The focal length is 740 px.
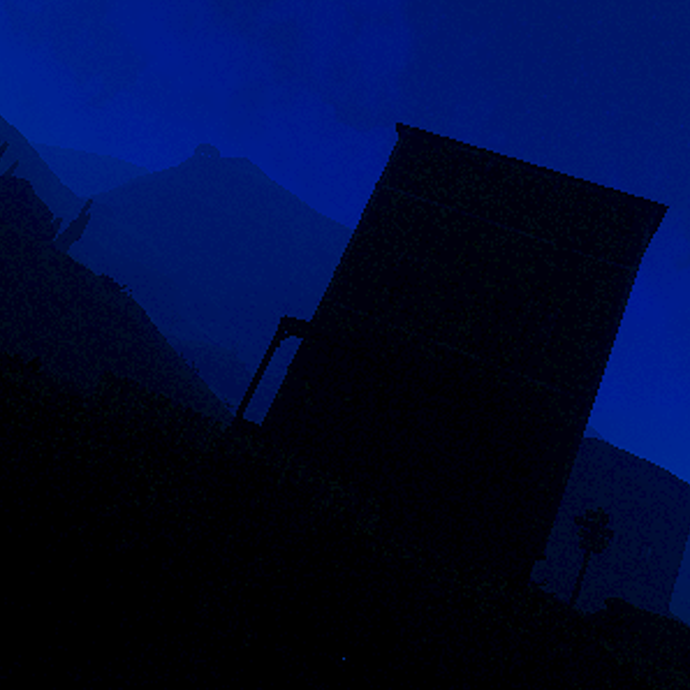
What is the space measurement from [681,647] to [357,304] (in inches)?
463

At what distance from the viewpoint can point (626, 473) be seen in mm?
45632

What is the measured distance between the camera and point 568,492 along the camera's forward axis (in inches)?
1792

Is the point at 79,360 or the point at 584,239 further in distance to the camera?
the point at 79,360

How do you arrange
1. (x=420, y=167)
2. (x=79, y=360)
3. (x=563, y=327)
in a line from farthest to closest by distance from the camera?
(x=79, y=360), (x=420, y=167), (x=563, y=327)

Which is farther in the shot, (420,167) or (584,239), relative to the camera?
(420,167)

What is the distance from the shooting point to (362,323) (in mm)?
21492

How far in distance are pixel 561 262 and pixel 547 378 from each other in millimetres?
3388

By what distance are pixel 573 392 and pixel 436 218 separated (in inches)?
250

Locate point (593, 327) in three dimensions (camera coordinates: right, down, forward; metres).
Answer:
(6.91, -0.54, 20.25)

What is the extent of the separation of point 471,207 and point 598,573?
30646 millimetres

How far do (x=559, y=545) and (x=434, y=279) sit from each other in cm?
2892

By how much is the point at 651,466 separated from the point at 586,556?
23.5 m

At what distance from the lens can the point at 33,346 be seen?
3129cm

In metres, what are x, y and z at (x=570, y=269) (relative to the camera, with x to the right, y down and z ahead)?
(6.50, -2.20, 20.77)

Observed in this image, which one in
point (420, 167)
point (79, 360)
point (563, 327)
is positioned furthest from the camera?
point (79, 360)

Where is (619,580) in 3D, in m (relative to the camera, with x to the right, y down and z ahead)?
(16.03, 13.29, 44.60)

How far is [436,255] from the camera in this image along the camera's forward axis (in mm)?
21590

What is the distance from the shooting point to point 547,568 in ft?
147

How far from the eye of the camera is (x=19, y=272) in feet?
111

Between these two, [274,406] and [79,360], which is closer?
[274,406]

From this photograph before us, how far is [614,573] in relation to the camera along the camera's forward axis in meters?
44.7

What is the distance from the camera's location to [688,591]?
81.8 m
